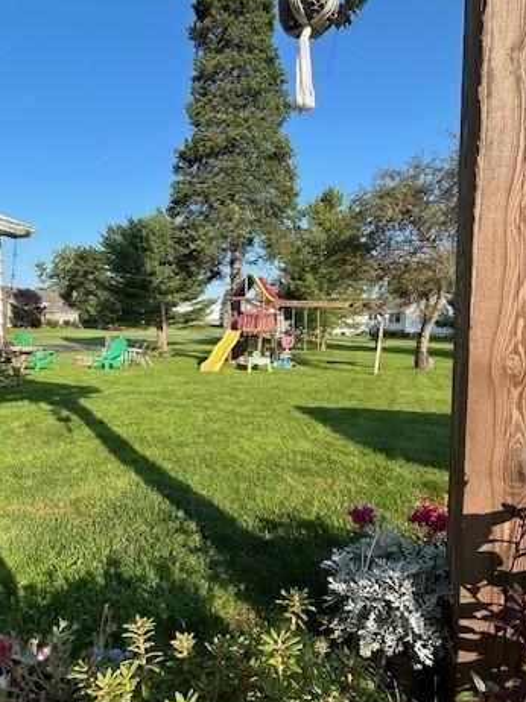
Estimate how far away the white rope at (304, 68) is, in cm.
162.1
